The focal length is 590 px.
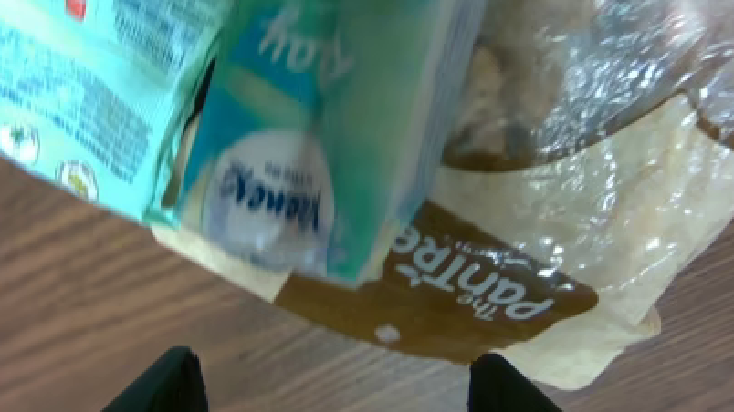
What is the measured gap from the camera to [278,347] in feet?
0.675

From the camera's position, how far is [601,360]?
0.202 meters

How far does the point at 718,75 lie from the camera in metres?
0.133

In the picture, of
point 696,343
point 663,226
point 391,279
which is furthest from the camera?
point 696,343

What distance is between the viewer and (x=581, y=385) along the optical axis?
21.0cm

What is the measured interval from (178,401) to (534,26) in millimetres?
105

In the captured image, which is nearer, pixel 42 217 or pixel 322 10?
pixel 322 10

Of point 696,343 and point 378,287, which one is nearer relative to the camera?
point 378,287

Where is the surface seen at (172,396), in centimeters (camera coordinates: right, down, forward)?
(-2.5, 2.5, 7.8)

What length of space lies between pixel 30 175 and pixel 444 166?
0.127 metres

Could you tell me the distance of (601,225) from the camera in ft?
0.478

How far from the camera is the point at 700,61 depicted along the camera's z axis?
0.132 meters

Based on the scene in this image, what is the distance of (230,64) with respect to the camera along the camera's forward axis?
0.414 ft

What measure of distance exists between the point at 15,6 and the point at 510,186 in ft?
0.409

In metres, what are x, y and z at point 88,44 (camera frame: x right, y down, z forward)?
(-0.066, -0.038, 0.135)

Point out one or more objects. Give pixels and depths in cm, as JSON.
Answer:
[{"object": "snack bag", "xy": [649, 79], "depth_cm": 13.4}]

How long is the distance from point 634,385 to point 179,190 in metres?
0.169

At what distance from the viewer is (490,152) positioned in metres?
0.140
